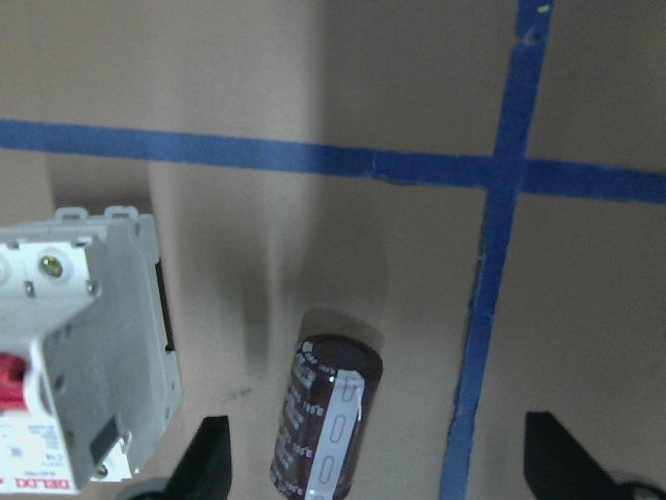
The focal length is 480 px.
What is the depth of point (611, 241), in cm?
15.9
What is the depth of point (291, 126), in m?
0.15
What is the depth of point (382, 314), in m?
0.17
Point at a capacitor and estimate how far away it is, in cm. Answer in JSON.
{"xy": [324, 417], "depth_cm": 15.4}
